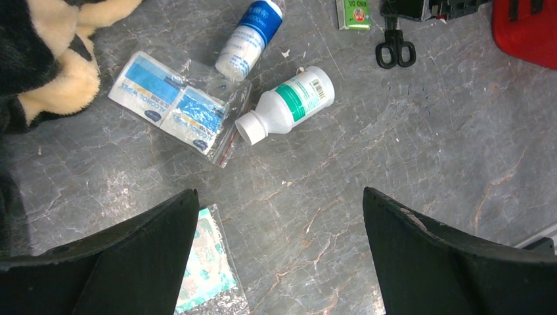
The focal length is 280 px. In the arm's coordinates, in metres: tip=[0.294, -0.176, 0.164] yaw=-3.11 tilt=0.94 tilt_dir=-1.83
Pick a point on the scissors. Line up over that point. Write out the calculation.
Scissors: at (395, 42)
Where the gripper would land: (226, 176)
Error right in the image ≈ 0.215 m
Error up in the image ≈ 0.165 m
Image right, in the arm's axes = (cos(yaw), sin(yaw)) = (cos(-3.11), sin(-3.11)) = (-1.000, -0.032)
Image up, in the arm's axes = (-sin(yaw), cos(yaw)) = (0.032, -1.000)
Move = error right · image right + error up · image up = 0.215 · (-1.000, -0.032) + 0.165 · (0.032, -1.000) = (-0.210, -0.172) m
Goal = tip + move = (0.294, -0.176) + (-0.210, -0.172) = (0.084, -0.348) m
Distance to move = √((-0.210)² + (-0.172)²) = 0.271 m
Lined up before moving (within 0.02 m)? 0.271 ≥ 0.02, so no
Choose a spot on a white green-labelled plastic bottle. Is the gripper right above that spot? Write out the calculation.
White green-labelled plastic bottle: at (289, 104)
Where the gripper would land: (226, 176)
Error right in the image ≈ 0.051 m
Error up in the image ≈ 0.069 m
Image right, in the arm's axes = (cos(yaw), sin(yaw)) = (cos(-3.11), sin(-3.11)) = (-1.000, -0.032)
Image up, in the arm's axes = (-sin(yaw), cos(yaw)) = (0.032, -1.000)
Move = error right · image right + error up · image up = 0.051 · (-1.000, -0.032) + 0.069 · (0.032, -1.000) = (-0.049, -0.071) m
Goal = tip + move = (0.294, -0.176) + (-0.049, -0.071) = (0.245, -0.247) m
Distance to move = √((-0.049)² + (-0.071)²) = 0.086 m
Lined up (within 0.02 m)? 0.086 ≥ 0.02, so no
